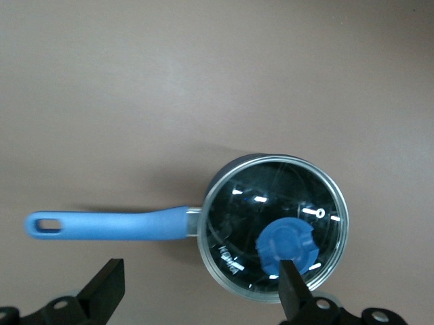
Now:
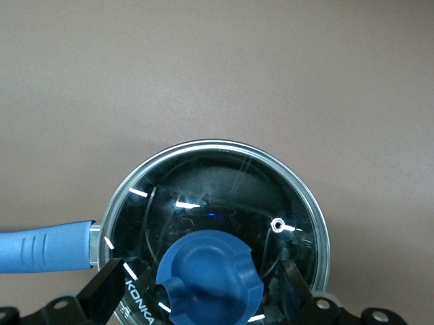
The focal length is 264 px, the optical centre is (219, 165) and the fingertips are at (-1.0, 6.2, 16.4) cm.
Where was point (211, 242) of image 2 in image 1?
[288, 224]
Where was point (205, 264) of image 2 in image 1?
[282, 237]
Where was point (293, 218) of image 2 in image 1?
[330, 207]
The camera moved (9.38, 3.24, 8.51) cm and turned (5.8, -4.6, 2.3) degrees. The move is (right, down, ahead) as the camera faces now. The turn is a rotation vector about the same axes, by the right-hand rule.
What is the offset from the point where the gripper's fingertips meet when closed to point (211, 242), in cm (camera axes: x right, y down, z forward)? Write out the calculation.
In image 1: (288, 224)
Lens distortion: small
Without the rotation = (288, 224) rotated by (-5.8, 4.6, -2.3) degrees = (317, 251)
Parallax in x = 317 - 211 = 106 px
Pixels from centre = 317 - 219 = 98 px
Depth = (focal length * move right - pixels from centre * move ahead) / parallax = (264 * 9.38 - 98 * 8.51) / 106 = (2476.32 - 833.98) / 106 = 1642.34 / 106 = 15.5 cm
Right of the camera = (x - centre x) * depth / focal length = (211 - 219) * 15.5 / 264 = -0.5 cm
Down from the camera = (y - centre y) * depth / focal length = (242 - 165) * 15.5 / 264 = 4.5 cm
Offset = (right, down, depth) - fingertips = (-0.5, 4.5, 15.5) - (-1.0, 6.2, 16.4) = (0.5, -1.7, -0.9) cm
Between the fingers? maybe
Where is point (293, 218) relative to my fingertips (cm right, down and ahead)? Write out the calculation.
In image 1: (330, 207)
Lens distortion: small
Without the rotation = (330, 207) rotated by (-5.8, 4.6, -2.3) degrees = (361, 232)
Parallax in x = 361 - 293 = 68 px
Pixels from centre = 361 - 219 = 142 px
Depth = (focal length * move right - pixels from centre * move ahead) / parallax = (264 * 9.38 - 142 * 8.51) / 68 = (2476.32 - 1208.42) / 68 = 1267.9 / 68 = 18.6 cm
Right of the camera = (x - centre x) * depth / focal length = (293 - 219) * 18.6 / 264 = 5.2 cm
Down from the camera = (y - centre y) * depth / focal length = (218 - 165) * 18.6 / 264 = 3.7 cm
Offset = (right, down, depth) - fingertips = (5.2, 3.7, 18.6) - (-1.0, 6.2, 16.4) = (6.2, -2.5, 2.2) cm
Between the fingers? no
